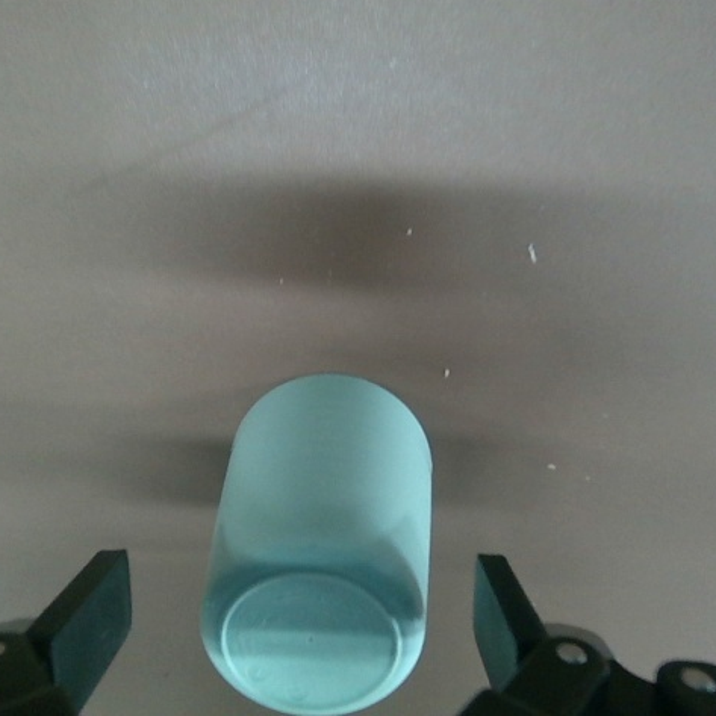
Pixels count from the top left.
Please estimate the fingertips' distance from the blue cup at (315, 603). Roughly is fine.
About 3 cm from the blue cup at (315, 603).
